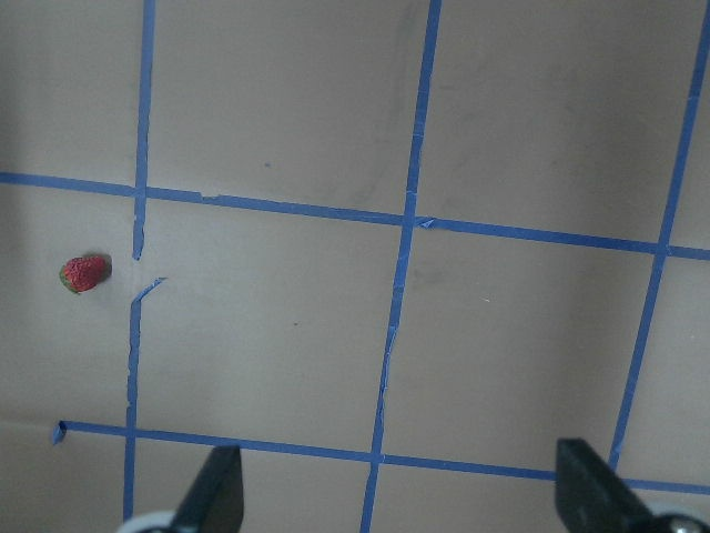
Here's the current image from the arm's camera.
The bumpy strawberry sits 15.5 inches from the gripper's fingertips.
